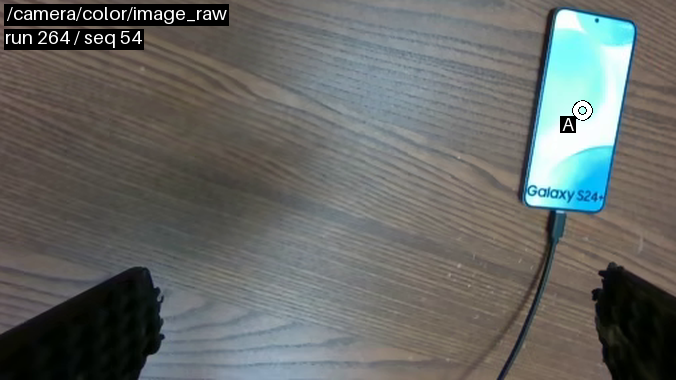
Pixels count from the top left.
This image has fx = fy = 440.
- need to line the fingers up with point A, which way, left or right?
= right
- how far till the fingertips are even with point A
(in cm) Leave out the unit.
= 24.8
